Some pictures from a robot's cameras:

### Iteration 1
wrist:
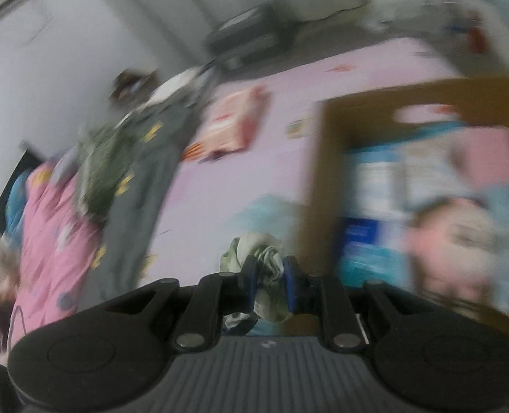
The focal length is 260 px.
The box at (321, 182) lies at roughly 290 millimeters from the camera.

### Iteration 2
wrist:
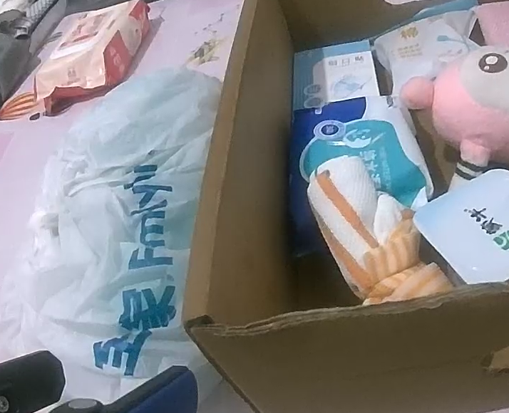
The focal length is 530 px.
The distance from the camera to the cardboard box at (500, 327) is 161 millimeters.
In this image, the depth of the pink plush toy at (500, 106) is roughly 285 millimeters.
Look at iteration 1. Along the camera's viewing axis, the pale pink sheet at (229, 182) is 513 millimeters out.
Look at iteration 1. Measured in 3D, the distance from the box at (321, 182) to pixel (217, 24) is 2555 millimeters.
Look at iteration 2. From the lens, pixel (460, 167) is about 296 millimeters away.
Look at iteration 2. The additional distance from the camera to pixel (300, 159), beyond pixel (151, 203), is 62 millimeters.
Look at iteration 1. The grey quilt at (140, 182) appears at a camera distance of 601 millimeters.
